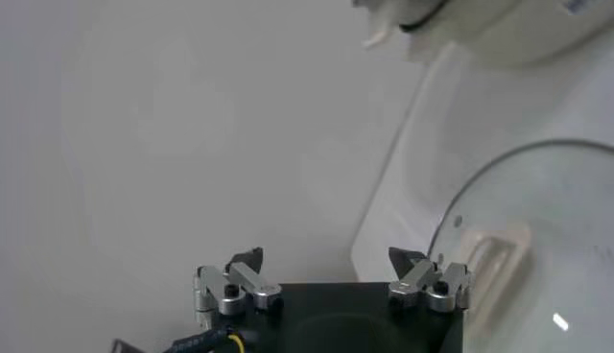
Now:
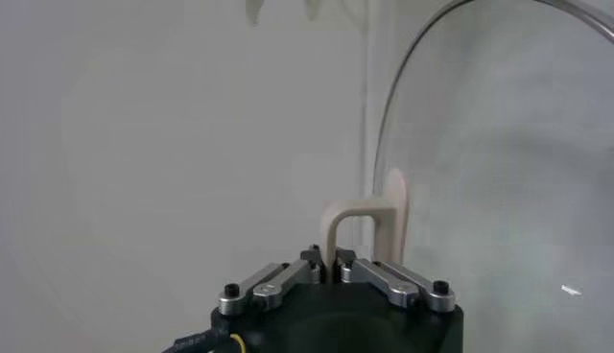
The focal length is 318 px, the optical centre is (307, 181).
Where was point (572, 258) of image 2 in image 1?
[537, 294]
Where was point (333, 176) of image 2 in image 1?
[354, 175]
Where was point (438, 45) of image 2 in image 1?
[492, 115]
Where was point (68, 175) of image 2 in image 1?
[130, 96]
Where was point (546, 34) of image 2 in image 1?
[575, 149]
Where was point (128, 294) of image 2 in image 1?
[143, 215]
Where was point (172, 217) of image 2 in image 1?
[206, 163]
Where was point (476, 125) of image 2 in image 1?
[501, 186]
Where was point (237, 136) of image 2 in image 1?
[287, 115]
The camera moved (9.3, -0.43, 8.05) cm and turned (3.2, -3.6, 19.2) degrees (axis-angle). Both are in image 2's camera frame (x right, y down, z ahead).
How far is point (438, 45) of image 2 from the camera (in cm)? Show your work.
In image 1: (492, 115)
Lens distortion: small
Without the rotation = (492, 115) rotated by (-3.2, 3.6, -19.2) degrees = (486, 69)
Disparity in x = 486 − 438 = 48 px
Pixels from centre = 486 − 307 = 179 px
Depth = (focal length × move right − pixels from centre × move ahead) / disparity = (318 × 9.3 − 179 × 8.05) / 48 = (2957.4 − 1440.95) / 48 = 1516.45 / 48 = 31.6 cm
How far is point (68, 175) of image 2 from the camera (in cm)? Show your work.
In image 1: (130, 96)
Lens distortion: small
Without the rotation = (130, 96) rotated by (-3.2, 3.6, -19.2) degrees = (142, 174)
Disparity in x = 142 − 68 = 74 px
Pixels from centre = 142 − 307 = -165 px
Depth = (focal length × move right − pixels from centre × move ahead) / disparity = (318 × 9.3 − (-165) × 8.05) / 74 = (2957.4 − (-1328.25)) / 74 = 4285.65 / 74 = 57.9 cm
